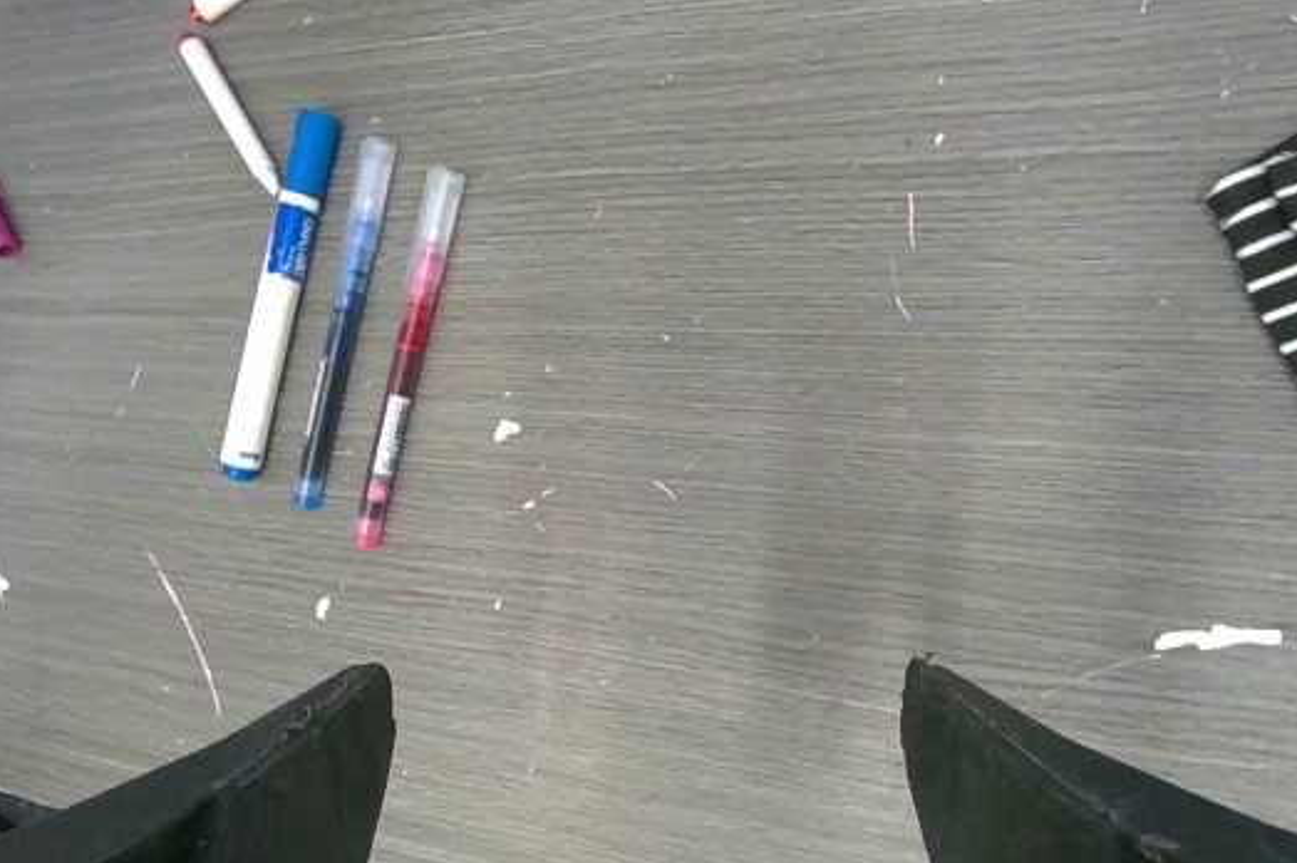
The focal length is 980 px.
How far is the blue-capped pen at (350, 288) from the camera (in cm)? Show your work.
Actual size ≈ 13.9 cm
Endpoints: (309, 506), (379, 140)
Apparent size = √((379 − 309)² + (506 − 140)²) = 373 px
Depth = focal length × actual size ÷ apparent size = 980 × 13.9 ÷ 373 = 36.5 cm
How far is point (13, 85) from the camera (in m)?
0.437
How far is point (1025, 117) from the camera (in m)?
0.283
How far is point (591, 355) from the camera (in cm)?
33.7
